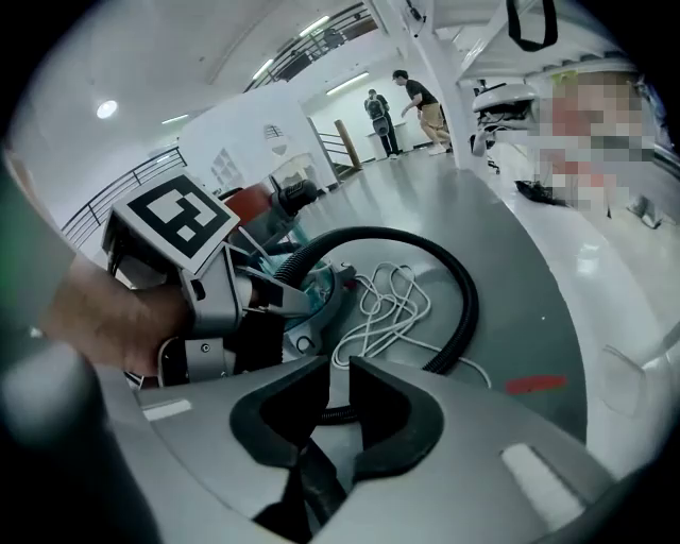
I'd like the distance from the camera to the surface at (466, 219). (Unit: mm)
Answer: about 558 mm
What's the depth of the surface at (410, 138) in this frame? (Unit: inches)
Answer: about 124.9 in
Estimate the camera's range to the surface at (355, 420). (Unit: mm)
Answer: about 271 mm
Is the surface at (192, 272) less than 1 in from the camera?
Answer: nope
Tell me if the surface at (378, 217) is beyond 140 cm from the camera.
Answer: nope
